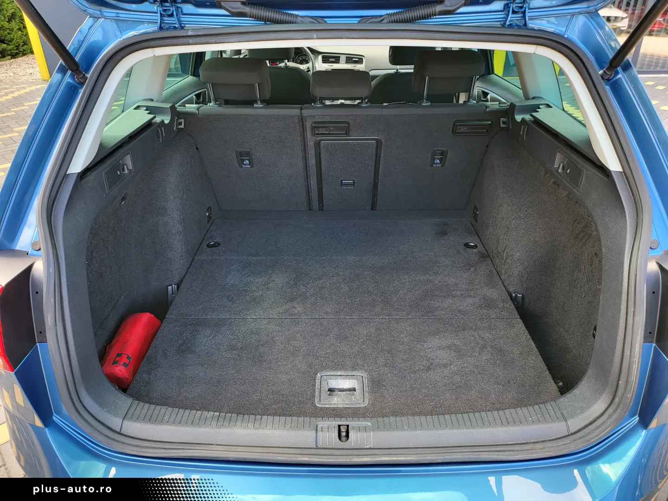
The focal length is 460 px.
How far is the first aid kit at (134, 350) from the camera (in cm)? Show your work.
Edge pixels: (146, 312), (111, 382)
Real size ≈ 20.4 cm
Size in pixels = sqrt((146 - 111)^2 + (382 - 312)^2) = 78 px
Depth = focal length * real size / size in pixels = 460 * 20.4 / 78 = 120.3 cm
